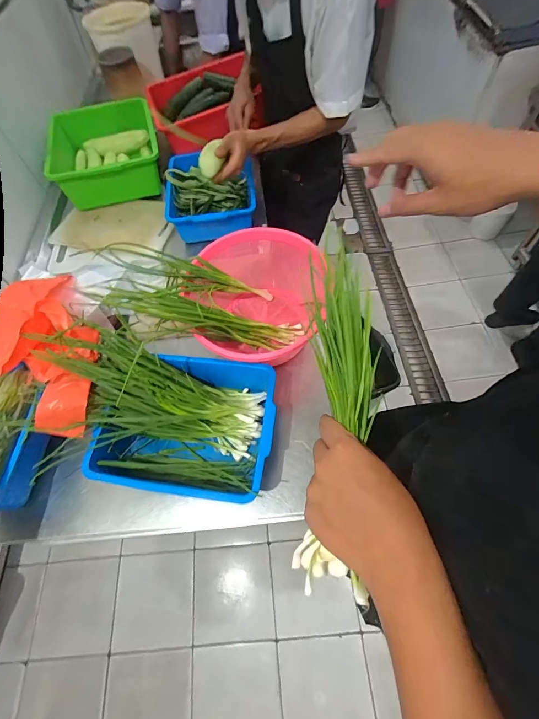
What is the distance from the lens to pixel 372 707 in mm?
1078

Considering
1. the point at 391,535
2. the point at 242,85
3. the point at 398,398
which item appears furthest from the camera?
the point at 398,398

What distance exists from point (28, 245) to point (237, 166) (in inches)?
34.47

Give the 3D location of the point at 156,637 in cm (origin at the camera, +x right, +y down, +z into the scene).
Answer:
(-41.5, 101.7, 117.4)

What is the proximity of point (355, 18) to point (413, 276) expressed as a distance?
1422 mm

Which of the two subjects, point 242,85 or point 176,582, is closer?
point 242,85

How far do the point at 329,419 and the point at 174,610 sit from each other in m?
1.299

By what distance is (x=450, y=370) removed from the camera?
5.288 feet

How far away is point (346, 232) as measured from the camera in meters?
2.043

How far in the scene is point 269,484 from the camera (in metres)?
0.596

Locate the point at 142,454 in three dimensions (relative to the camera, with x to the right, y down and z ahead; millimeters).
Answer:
(-247, 183, 620)

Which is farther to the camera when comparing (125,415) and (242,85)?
(242,85)

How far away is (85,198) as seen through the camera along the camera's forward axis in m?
0.936

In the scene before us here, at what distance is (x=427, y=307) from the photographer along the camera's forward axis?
1796mm

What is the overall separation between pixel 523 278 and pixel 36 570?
2.488 metres

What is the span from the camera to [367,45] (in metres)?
0.684

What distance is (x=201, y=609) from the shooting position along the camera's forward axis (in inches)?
47.81

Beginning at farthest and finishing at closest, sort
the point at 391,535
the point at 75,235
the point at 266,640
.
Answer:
1. the point at 266,640
2. the point at 75,235
3. the point at 391,535

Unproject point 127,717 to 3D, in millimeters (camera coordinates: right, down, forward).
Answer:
(-479, 1200, 1078)

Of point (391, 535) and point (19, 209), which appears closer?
point (391, 535)

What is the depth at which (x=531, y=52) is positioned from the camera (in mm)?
1398

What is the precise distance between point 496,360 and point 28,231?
2037mm

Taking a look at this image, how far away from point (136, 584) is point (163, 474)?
0.992m
